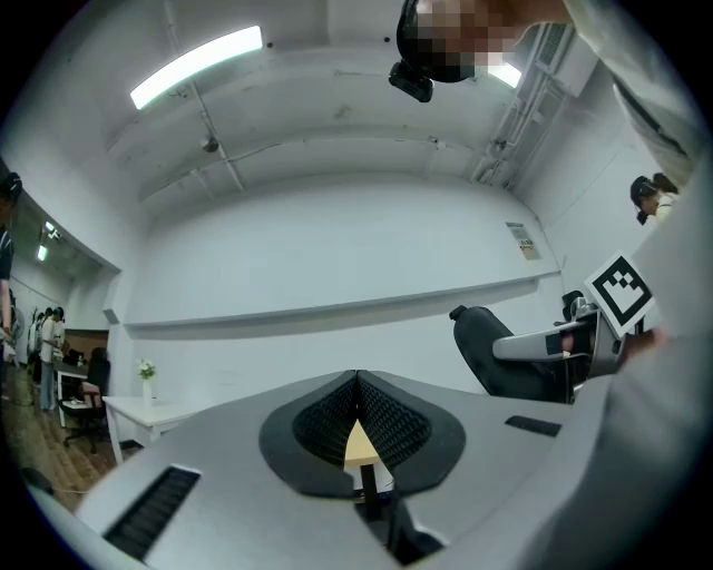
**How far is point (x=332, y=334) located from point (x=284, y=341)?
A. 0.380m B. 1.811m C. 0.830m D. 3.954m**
A.

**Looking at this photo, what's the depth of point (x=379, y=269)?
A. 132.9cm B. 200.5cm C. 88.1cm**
A.

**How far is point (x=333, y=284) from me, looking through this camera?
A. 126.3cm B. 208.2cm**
A.

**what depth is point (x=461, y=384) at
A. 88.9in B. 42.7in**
B.

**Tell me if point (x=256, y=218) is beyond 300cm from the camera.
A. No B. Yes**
A.

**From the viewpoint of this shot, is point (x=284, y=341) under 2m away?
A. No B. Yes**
B.

